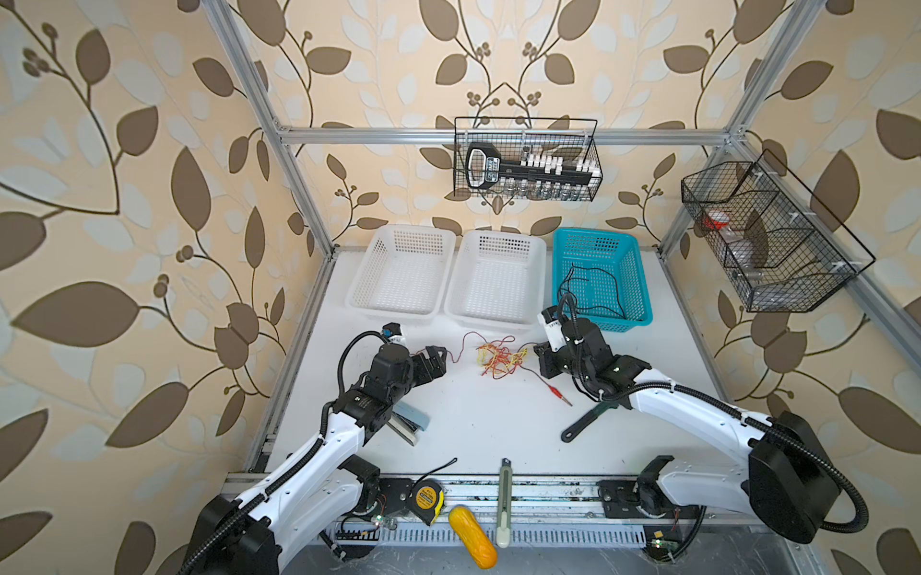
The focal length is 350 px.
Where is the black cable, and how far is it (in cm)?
(563, 286), 111.2 cm
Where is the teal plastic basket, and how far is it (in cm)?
(609, 268), 116.6 cm
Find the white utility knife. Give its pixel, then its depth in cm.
(505, 523), 70.9 cm
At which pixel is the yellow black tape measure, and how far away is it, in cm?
(427, 497), 72.5 cm
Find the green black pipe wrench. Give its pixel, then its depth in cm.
(567, 434), 83.4 cm
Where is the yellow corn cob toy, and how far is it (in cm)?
(464, 523), 69.1 cm
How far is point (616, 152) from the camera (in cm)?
98.0
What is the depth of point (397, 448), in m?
0.84
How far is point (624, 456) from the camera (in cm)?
80.8
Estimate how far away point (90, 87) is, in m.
0.51
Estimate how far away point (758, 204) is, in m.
0.81
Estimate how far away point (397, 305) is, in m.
1.08
